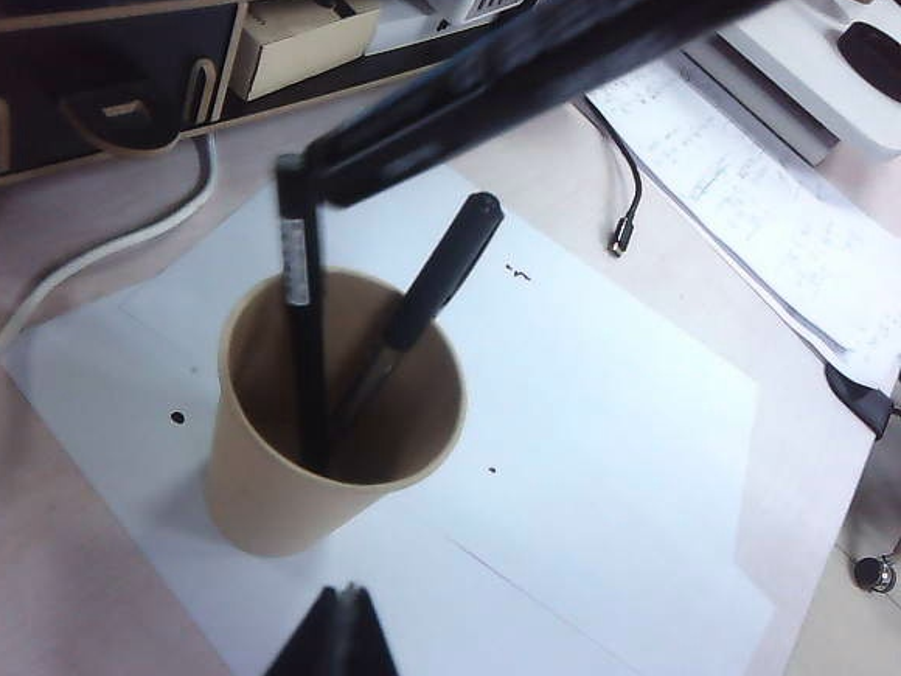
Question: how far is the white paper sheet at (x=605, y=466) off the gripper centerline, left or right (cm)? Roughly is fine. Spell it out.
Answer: Right by ten centimetres.

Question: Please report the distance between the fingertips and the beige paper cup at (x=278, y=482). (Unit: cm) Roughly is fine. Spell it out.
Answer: Ten centimetres.

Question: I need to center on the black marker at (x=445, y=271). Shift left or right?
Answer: Right.

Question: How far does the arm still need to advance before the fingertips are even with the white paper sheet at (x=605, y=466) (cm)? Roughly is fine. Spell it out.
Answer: Twenty-one centimetres.

